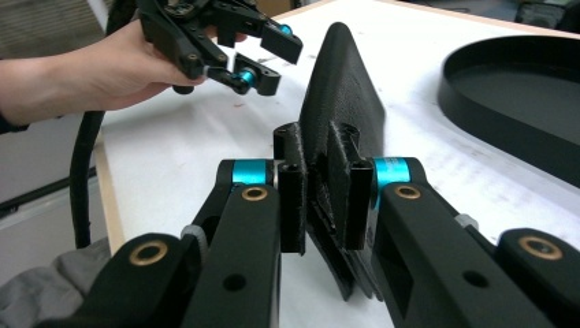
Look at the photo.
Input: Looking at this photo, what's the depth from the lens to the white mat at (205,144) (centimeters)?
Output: 29.4 centimetres.
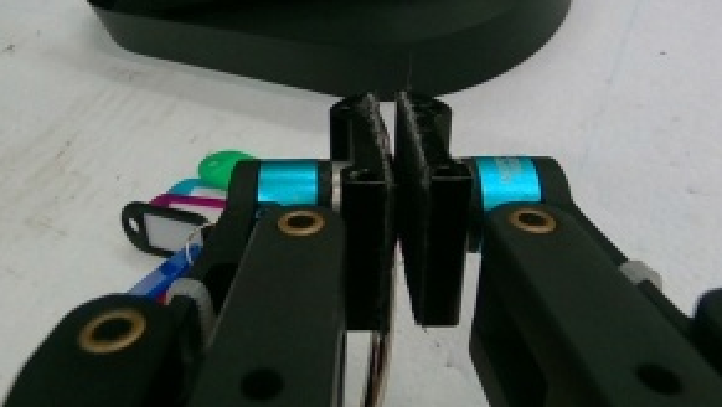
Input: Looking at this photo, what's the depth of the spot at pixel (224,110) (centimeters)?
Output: 25.4 centimetres.
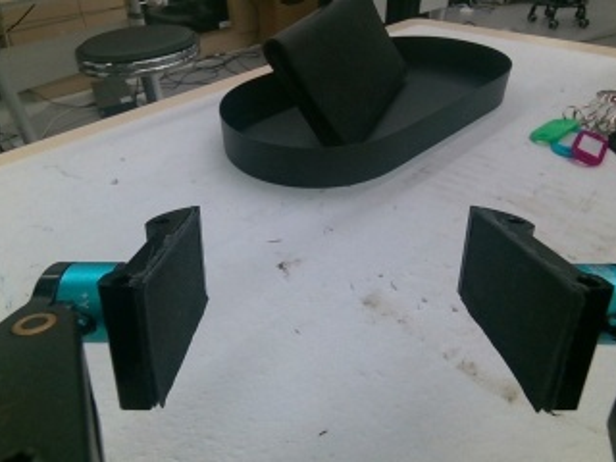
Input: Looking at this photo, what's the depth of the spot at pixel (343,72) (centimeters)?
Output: 32.5 centimetres.
